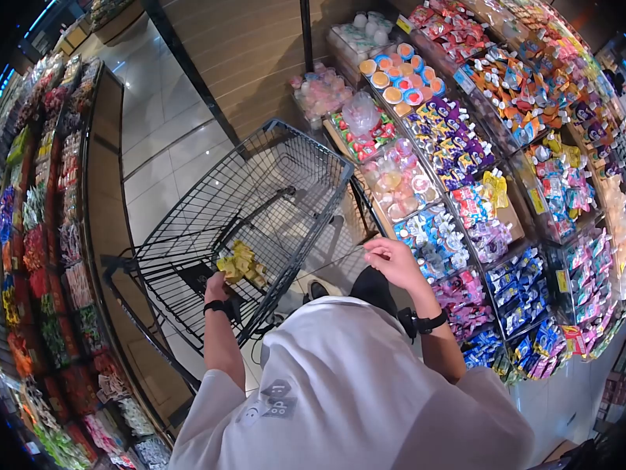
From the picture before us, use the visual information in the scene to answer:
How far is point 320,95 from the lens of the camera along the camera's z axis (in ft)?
3.344

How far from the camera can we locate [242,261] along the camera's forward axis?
107.7cm

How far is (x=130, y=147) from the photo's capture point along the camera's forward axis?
1.594 meters

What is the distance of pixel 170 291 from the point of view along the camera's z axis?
69.9 cm

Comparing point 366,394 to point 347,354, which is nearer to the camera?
point 366,394

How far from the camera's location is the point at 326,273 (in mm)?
1470

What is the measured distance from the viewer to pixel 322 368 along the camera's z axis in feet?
0.976

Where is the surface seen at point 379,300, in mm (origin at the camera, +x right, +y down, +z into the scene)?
(199, 196, 683)

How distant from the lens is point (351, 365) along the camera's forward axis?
0.299 m

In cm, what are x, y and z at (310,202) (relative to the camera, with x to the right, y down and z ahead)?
(-1.5, -19.8, 146.9)

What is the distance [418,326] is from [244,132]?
1.329m

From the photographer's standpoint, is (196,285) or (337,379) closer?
(337,379)

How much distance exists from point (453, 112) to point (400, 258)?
1.830ft

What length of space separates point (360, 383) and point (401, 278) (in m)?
0.243

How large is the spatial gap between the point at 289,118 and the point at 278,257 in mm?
874

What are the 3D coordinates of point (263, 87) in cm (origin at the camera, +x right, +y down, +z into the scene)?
(-25.7, -74.0, 103.2)

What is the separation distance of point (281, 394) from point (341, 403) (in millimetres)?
78

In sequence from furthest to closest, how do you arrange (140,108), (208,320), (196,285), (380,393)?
(140,108), (196,285), (208,320), (380,393)

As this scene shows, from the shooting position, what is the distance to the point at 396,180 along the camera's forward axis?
873 millimetres

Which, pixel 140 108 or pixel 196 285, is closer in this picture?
pixel 196 285

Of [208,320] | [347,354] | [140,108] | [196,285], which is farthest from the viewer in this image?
[140,108]

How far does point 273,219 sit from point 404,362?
0.960 meters

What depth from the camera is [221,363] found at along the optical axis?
16.12 inches
